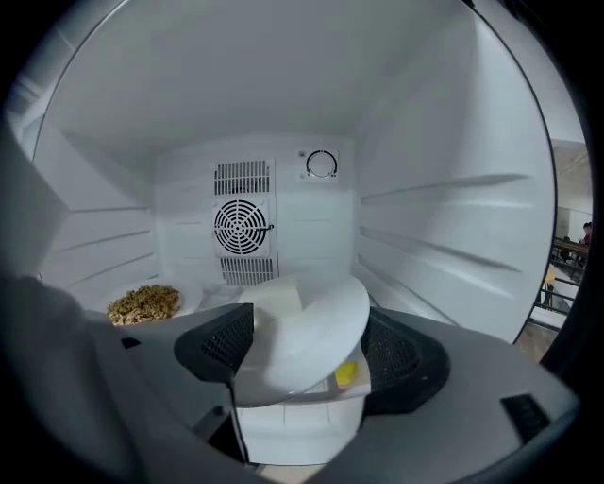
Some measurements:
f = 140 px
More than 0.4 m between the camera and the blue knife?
I don't see the blue knife anywhere in the frame.
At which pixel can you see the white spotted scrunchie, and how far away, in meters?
There isn't a white spotted scrunchie in this view.
